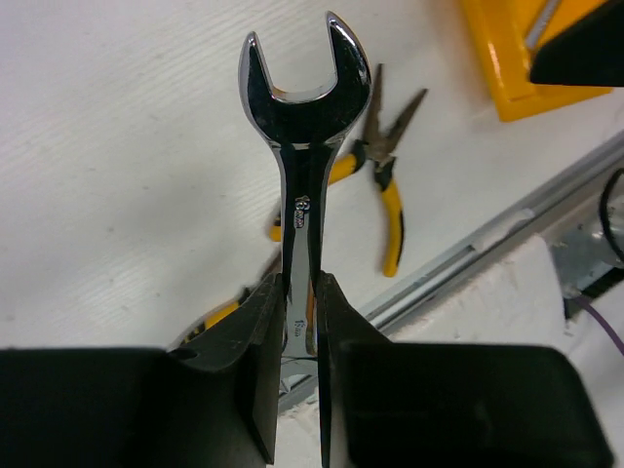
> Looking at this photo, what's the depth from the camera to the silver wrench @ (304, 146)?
4 in.
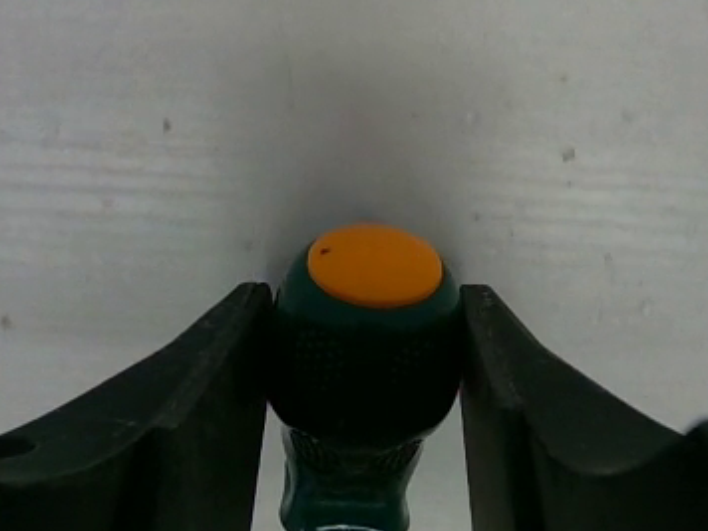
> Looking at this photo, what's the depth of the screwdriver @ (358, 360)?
5 in.
